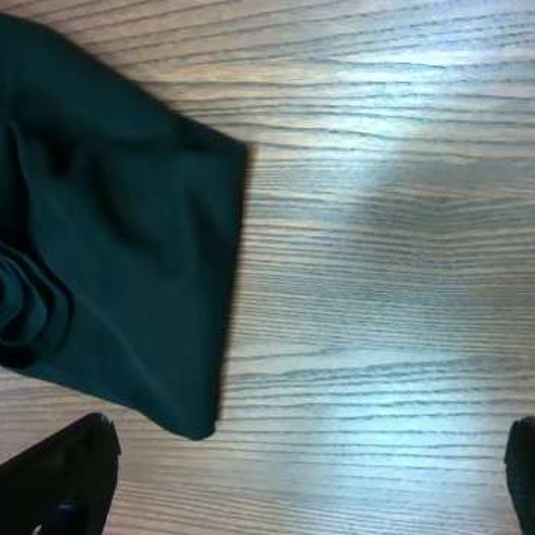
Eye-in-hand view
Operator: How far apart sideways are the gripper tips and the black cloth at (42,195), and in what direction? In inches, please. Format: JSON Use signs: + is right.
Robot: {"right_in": -6}
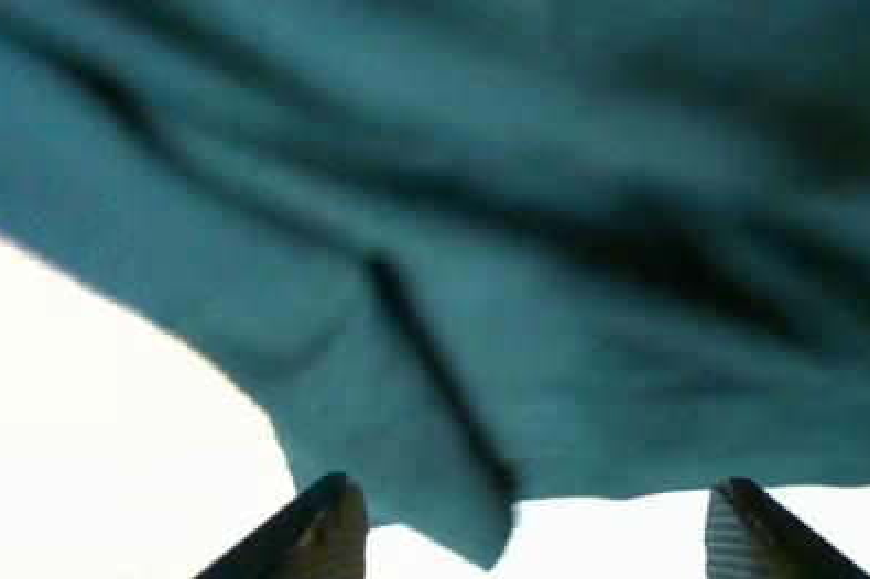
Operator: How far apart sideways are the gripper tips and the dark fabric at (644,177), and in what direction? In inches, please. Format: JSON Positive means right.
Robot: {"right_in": 1}
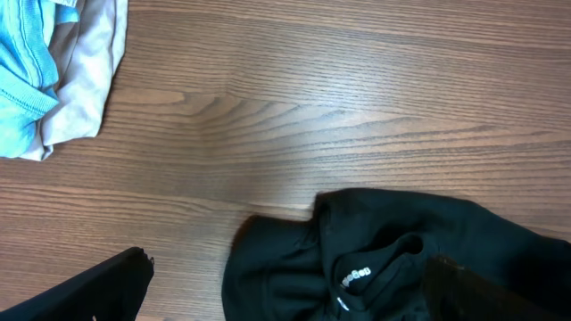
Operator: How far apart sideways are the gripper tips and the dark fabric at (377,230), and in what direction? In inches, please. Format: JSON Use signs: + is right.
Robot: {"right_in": 4}
